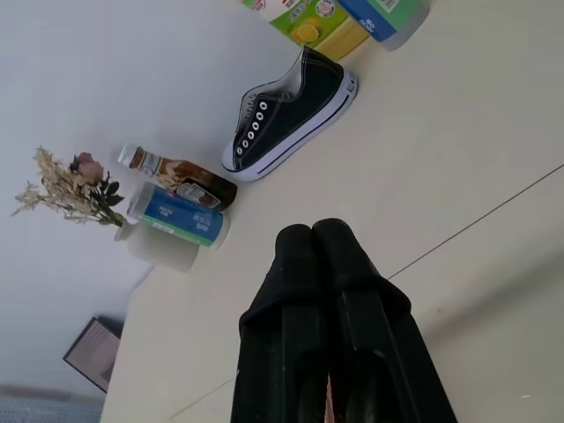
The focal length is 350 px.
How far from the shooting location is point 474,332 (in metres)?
0.200

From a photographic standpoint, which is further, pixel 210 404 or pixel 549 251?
pixel 210 404

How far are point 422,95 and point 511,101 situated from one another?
8.8 centimetres

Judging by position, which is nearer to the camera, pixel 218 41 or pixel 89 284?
pixel 218 41

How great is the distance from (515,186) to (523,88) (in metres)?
0.075

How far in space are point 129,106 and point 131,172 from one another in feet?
0.356

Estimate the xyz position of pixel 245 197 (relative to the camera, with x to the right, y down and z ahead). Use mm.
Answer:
(-52, -24, 559)

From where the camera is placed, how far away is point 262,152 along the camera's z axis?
494 millimetres

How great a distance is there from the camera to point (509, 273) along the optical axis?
0.197 meters

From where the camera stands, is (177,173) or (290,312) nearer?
(290,312)

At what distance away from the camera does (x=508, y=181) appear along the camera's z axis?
0.219 m

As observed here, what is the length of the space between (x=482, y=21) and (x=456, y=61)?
37mm

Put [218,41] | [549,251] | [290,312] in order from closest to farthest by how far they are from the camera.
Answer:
[290,312]
[549,251]
[218,41]

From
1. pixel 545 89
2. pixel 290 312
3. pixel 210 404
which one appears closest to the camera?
pixel 290 312

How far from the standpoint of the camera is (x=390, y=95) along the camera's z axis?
1.162 feet

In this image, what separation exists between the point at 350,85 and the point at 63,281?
85.0cm

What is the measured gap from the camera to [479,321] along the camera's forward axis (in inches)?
7.88

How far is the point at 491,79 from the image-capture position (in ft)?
0.854

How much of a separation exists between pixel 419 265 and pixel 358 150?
0.511ft

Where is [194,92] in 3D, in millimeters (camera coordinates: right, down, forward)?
(-135, -193, 560)

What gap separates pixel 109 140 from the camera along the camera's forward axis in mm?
610

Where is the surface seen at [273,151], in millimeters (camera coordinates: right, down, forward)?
(-6, -84, 479)

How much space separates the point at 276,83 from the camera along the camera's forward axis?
1.459 ft
